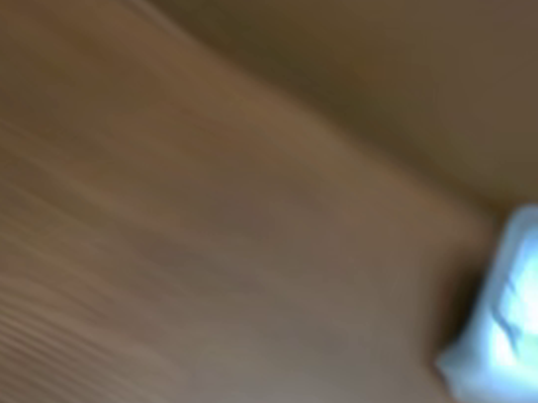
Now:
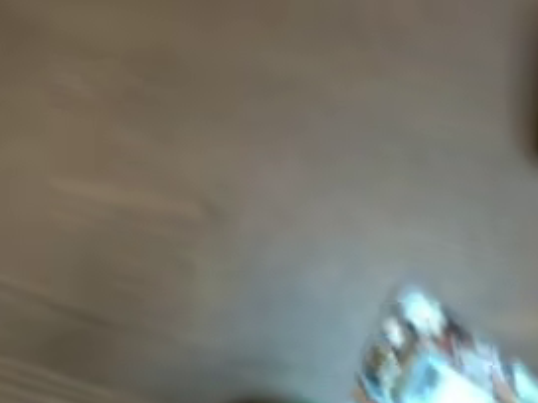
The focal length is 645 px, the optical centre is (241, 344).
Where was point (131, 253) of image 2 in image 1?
[105, 388]
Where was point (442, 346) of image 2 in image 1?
out of view
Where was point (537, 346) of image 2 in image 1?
out of view
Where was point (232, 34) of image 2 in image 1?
[219, 236]
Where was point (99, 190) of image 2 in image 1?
[89, 331]
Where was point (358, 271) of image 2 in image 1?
out of view
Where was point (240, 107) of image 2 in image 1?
[215, 291]
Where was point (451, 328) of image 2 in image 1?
out of view
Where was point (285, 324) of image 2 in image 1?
out of view
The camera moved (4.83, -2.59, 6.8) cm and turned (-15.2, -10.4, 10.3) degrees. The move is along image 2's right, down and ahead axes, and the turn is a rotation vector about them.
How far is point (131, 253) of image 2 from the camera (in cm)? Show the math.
Same point in image 1: (105, 388)
Lens distortion: small
Corrected for the turn = (105, 388) rotated by (15.2, 10.4, -10.3) degrees = (218, 230)
Shift in x = 218 - 131 = 87 px
Pixels from centre = 218 - 241 = -23 px
Depth = (focal length * move right - pixels from centre * move ahead) / shift = (645 * 4.83 - (-23) * 6.8) / 87 = (3115.35 - (-156.4)) / 87 = 3271.75 / 87 = 37.6 cm
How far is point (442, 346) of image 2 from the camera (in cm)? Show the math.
Same point in image 1: out of view, so can't triangulate
Estimated depth: about 37.2 cm
